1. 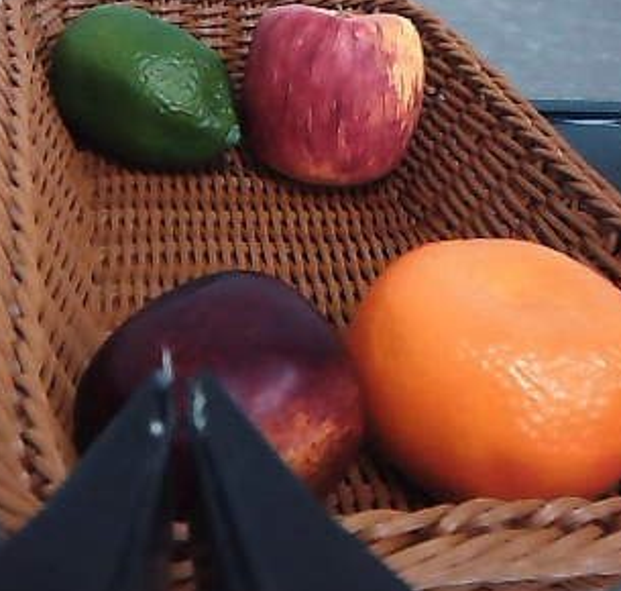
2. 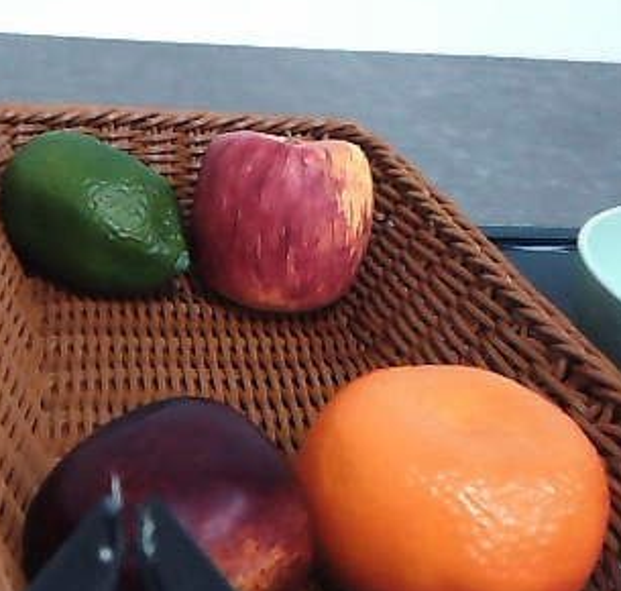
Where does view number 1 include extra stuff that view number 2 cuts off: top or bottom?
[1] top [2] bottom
[2] bottom
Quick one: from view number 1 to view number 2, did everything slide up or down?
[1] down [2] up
[1] down
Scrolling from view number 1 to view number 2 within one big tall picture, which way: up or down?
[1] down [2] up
[2] up
